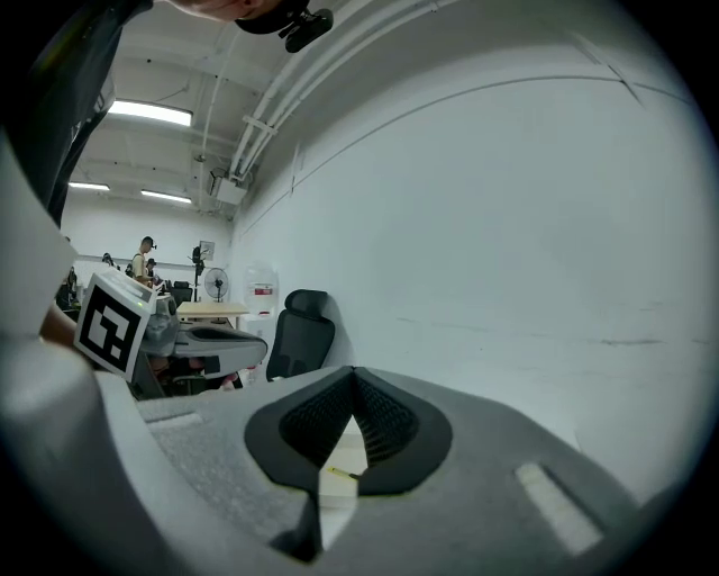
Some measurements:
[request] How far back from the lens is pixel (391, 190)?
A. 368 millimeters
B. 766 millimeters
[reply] B.
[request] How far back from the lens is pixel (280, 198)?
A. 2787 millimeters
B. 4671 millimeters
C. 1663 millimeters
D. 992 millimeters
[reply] C.
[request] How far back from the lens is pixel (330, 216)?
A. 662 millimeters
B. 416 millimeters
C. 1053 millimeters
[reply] C.
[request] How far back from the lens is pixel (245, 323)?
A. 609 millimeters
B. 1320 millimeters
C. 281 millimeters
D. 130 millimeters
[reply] B.
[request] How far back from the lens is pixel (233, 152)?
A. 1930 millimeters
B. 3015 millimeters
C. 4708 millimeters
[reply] A.
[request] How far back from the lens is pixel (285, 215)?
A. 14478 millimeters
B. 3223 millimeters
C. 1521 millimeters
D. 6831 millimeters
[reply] C.
